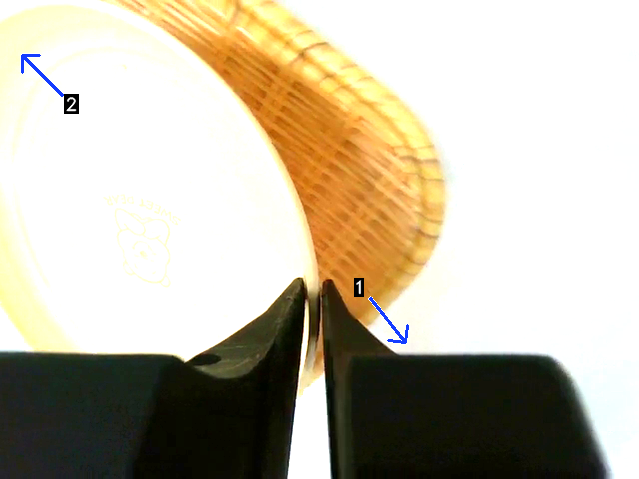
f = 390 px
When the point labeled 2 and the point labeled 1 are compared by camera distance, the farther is the point labeled 1.
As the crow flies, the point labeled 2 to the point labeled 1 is 0.229m.
